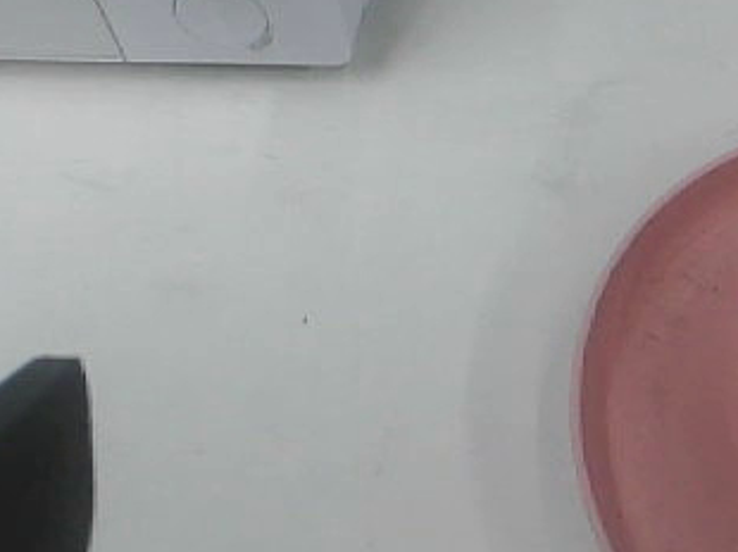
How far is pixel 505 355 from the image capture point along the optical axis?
1.320 feet

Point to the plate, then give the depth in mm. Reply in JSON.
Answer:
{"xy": [722, 317], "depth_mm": 390}

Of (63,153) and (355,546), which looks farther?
(63,153)

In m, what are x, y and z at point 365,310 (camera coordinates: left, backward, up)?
(0.001, -0.419, -0.012)

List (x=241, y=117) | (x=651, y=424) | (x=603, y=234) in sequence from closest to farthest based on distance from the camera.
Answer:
(x=651, y=424) → (x=603, y=234) → (x=241, y=117)

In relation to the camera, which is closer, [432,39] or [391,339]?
[391,339]

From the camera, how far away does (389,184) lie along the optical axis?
44.4cm

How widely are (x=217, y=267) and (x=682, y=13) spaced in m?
0.209

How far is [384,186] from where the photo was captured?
444mm

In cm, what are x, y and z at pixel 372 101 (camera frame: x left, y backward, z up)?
(-0.1, -46.4, 6.9)

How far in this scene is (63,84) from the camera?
1.613 feet

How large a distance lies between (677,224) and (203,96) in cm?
19.9

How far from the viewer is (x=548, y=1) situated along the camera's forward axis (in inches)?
18.81

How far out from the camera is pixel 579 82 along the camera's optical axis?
45.4 cm

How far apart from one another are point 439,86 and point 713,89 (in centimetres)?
10.6

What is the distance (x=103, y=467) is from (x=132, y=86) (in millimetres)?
160

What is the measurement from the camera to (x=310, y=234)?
0.438 m

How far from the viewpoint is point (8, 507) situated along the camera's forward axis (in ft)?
0.330
